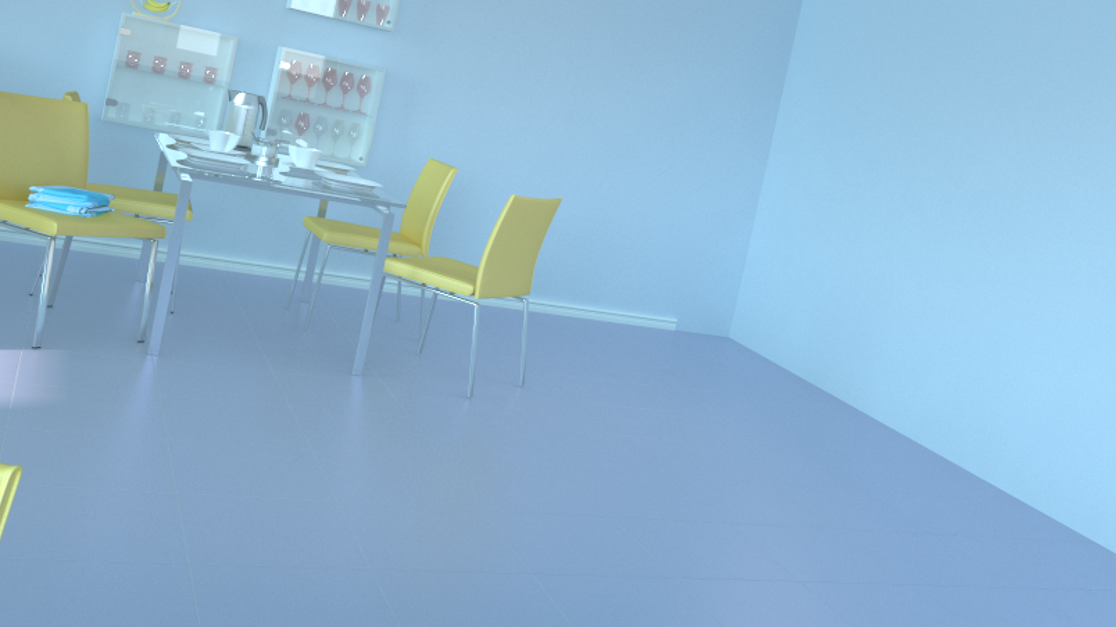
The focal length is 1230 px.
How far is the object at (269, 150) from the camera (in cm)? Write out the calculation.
Edge pixels: (244, 155), (288, 157)
True span ≈ 16.7 cm
Span in the image = √((288 − 244)² + (157 − 155)²) = 44 px
Distance = focal length × true span ÷ span in the image = 1230 × 16.7 ÷ 44 = 466.8 cm
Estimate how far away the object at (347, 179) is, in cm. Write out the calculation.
Edge pixels: (314, 172), (381, 185)
True span ≈ 24.1 cm
Span in the image = √((381 − 314)² + (185 − 172)²) = 68 px
Distance = focal length × true span ÷ span in the image = 1230 × 24.1 ÷ 68 = 435.9 cm
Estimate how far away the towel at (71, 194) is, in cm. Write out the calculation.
Edge pixels: (29, 189), (112, 198)
True span ≈ 26.3 cm
Span in the image = √((112 − 29)² + (198 − 189)²) = 83 px
Distance = focal length × true span ÷ span in the image = 1230 × 26.3 ÷ 83 = 389.7 cm
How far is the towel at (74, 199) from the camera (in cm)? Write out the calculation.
Edge pixels: (28, 196), (110, 207)
True span ≈ 25.9 cm
Span in the image = √((110 − 28)² + (207 − 196)²) = 83 px
Distance = focal length × true span ÷ span in the image = 1230 × 25.9 ÷ 83 = 383.8 cm
